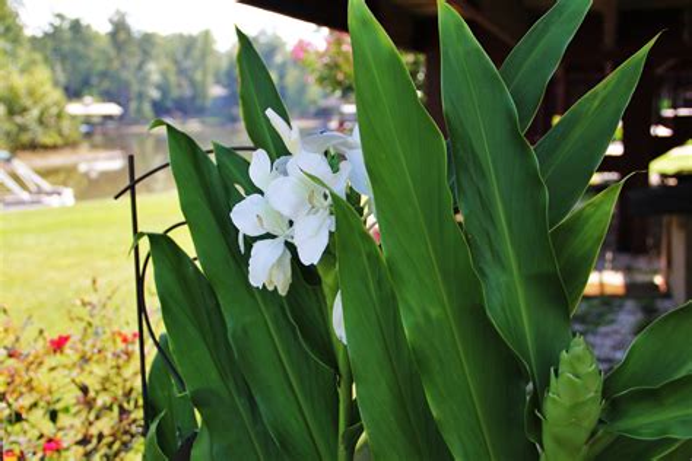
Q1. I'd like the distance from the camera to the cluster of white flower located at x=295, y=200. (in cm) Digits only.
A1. 142.6

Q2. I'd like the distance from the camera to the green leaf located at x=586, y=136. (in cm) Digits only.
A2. 143.8

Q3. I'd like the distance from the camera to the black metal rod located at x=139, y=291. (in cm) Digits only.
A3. 173.0

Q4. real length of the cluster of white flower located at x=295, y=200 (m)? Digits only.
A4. 0.186

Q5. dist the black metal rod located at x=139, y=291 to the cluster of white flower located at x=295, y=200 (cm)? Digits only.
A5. 38.8

